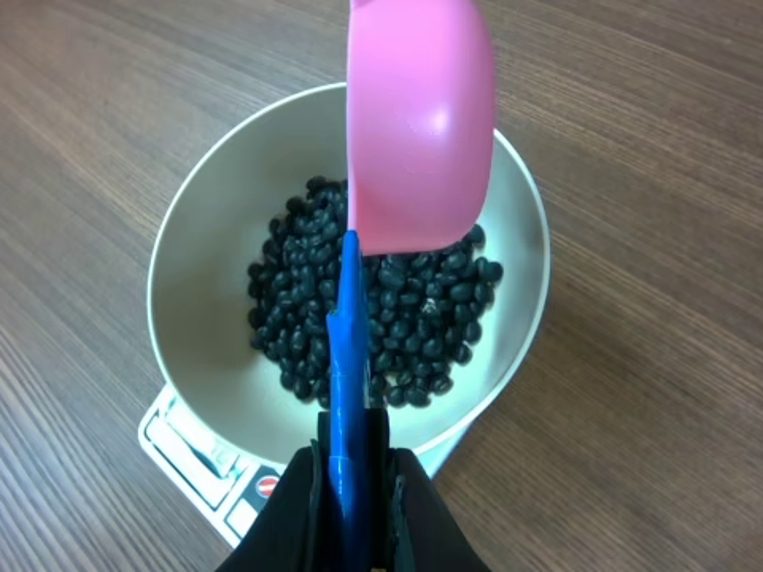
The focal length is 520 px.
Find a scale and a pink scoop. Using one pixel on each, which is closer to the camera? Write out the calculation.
Scale: pixel (228, 483), depth ≈ 27.8 cm
Pink scoop: pixel (422, 57), depth ≈ 11.6 cm
Comparison: 11.6 < 27.8
Answer: pink scoop
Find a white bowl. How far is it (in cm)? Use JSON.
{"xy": [285, 148], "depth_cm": 25.7}
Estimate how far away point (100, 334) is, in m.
0.353
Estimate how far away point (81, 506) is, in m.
0.317
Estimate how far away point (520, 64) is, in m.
0.332
